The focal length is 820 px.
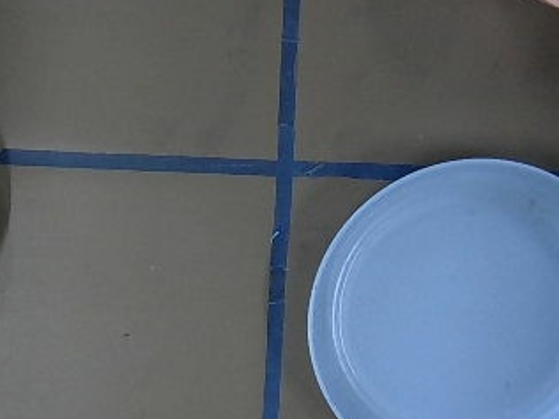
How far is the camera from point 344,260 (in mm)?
513

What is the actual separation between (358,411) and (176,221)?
0.165 meters

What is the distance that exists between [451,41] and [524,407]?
23.6cm

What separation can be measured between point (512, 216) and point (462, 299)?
6.0 cm

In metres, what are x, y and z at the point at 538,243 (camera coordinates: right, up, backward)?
(0.160, -0.021, -0.528)

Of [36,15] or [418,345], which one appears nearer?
[36,15]

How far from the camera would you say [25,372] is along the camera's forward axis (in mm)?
515

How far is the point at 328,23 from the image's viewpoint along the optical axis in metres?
0.505

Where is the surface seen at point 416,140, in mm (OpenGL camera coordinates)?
(84, 43, -518)

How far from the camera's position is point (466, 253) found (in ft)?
1.723

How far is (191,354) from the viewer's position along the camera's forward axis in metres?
0.522

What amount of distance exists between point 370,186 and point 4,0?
0.251 m

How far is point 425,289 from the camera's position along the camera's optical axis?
1.723ft

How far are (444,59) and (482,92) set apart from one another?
3.1cm

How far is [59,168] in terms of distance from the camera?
50.2 cm

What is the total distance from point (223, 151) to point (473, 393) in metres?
0.221

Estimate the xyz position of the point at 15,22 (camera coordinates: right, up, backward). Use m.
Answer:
(-0.160, 0.114, -0.490)

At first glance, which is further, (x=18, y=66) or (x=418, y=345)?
(x=418, y=345)

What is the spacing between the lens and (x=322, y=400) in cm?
53.3

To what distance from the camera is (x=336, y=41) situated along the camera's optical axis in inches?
19.95
